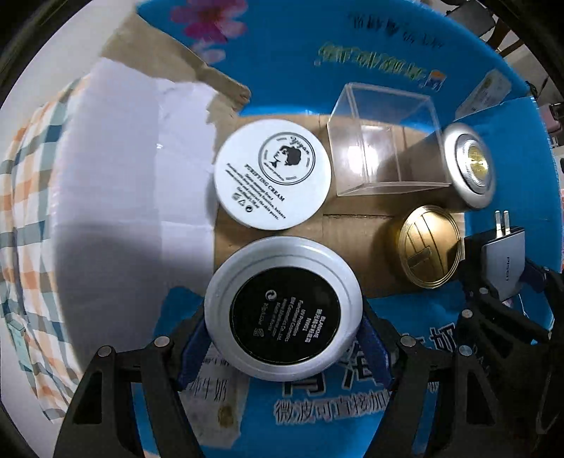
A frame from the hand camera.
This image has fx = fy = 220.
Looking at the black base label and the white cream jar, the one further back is the white cream jar.
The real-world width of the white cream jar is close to 0.067 m.
